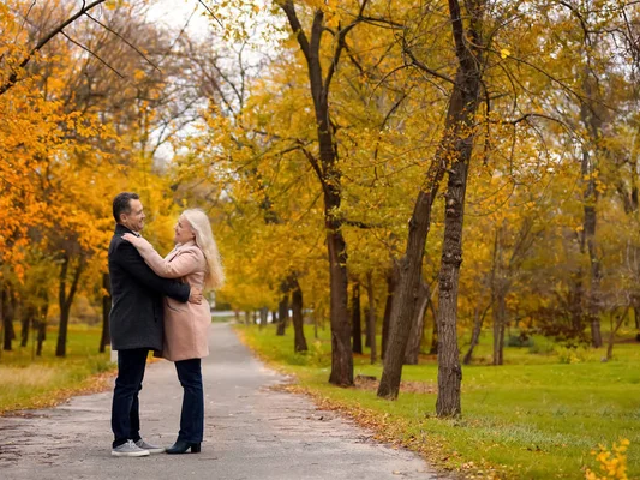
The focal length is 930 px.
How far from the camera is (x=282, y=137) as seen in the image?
20.6m

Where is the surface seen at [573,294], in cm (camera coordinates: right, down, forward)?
(1250, 270, 4572)

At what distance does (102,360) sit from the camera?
28126 mm

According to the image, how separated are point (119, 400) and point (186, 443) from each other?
0.65 m

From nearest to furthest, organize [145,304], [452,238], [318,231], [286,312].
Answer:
[145,304]
[452,238]
[318,231]
[286,312]

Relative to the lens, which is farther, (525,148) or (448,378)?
(525,148)

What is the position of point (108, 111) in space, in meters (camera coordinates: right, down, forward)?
(-5.89, -3.60, 25.90)

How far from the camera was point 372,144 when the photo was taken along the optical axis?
14.2m

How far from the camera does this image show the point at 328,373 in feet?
81.6

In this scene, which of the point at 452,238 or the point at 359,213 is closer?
the point at 452,238

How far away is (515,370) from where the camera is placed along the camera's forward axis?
99.2ft

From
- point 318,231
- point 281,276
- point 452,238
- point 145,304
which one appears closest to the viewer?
point 145,304

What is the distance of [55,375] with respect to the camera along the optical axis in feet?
65.8

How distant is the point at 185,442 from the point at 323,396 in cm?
832

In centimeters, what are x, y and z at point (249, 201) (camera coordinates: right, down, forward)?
(-169, -93, 2215)

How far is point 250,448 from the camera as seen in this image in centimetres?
804

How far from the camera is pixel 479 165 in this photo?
42.4 feet

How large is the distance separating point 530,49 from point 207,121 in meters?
9.65

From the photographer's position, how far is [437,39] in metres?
11.5

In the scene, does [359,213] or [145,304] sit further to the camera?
[359,213]

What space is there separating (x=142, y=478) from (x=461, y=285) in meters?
30.6

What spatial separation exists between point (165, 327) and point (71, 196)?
19263 mm

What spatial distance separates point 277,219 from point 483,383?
285 inches
